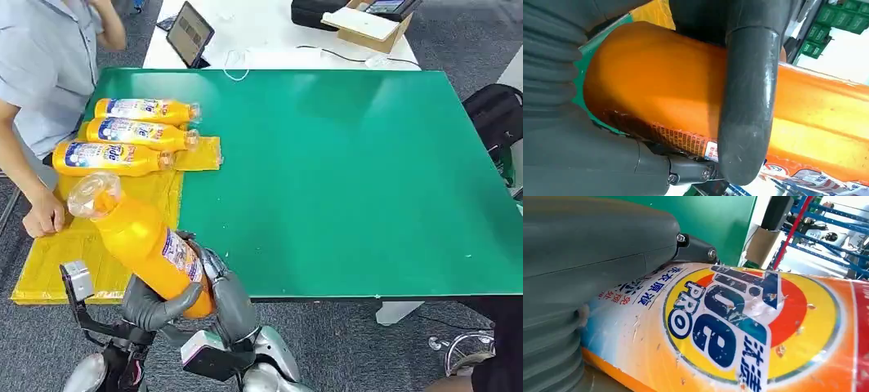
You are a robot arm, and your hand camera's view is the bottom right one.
The spot at (719,244) appears at a camera distance of 669 mm.
From the lens, the spot at (692,224) is about 471 mm away.
